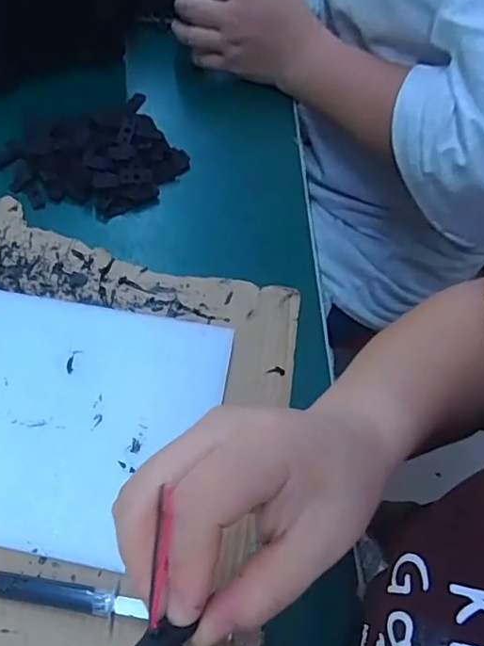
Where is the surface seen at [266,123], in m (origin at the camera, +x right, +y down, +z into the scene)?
(0.015, -0.186, 0.602)

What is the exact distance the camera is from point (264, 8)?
1.842ft

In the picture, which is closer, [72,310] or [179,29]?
[72,310]

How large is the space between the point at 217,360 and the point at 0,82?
0.381 m

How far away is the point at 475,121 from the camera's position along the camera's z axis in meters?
0.486

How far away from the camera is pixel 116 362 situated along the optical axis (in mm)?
392

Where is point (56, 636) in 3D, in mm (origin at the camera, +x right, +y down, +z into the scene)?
(-112, 192, 278)

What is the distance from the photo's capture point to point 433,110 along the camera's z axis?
507 mm

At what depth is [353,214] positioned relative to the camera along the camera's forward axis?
0.686 meters

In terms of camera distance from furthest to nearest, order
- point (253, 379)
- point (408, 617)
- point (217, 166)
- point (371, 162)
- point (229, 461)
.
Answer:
point (371, 162), point (217, 166), point (253, 379), point (408, 617), point (229, 461)

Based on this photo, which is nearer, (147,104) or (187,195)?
(187,195)

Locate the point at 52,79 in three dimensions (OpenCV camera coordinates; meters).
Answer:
(-0.195, -0.233, 0.568)

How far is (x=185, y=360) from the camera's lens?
1.322 feet

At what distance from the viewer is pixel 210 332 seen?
0.424 meters

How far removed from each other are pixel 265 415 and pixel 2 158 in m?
0.446

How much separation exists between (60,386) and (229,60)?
0.381m

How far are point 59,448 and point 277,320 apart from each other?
0.661ft

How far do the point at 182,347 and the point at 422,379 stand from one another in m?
0.179

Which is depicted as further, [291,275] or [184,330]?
[291,275]

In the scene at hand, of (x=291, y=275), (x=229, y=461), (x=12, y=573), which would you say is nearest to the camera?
(x=229, y=461)

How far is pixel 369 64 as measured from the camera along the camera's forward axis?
1.899ft

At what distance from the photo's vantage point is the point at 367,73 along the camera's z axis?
0.578 metres

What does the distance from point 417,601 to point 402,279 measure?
52.3 cm
